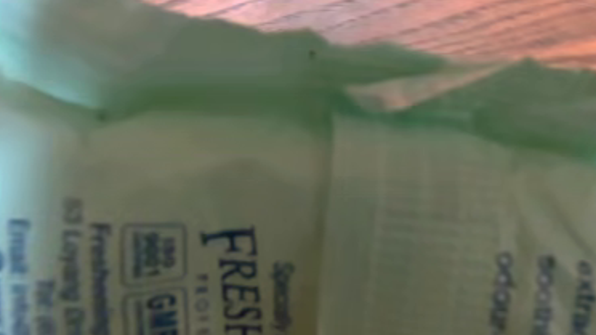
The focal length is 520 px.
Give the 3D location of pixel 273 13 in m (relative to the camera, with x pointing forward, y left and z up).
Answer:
(0.201, 0.009, 0.058)

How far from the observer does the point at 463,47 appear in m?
0.204

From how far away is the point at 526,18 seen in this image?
202mm

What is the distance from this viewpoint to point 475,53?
20.4cm

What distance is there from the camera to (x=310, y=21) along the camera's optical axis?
7.95 inches

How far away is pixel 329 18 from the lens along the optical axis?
202mm

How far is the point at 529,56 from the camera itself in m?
0.205

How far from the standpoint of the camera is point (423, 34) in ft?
0.666

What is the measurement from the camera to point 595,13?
0.202 meters

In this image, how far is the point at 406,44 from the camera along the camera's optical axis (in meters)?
0.203

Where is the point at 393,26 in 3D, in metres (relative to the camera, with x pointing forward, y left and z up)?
(0.202, -0.038, 0.055)
